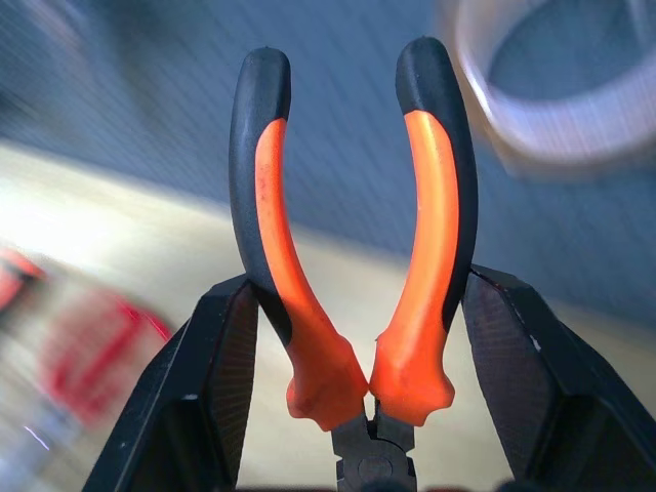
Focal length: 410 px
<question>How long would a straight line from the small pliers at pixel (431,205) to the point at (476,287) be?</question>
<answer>0.021 m</answer>
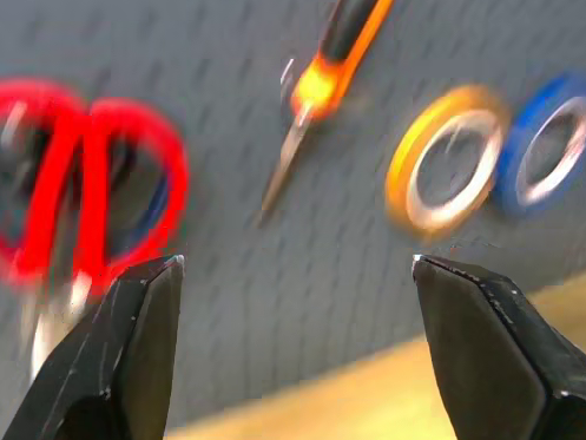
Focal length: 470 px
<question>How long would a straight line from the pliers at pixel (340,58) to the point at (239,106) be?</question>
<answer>0.054 m</answer>
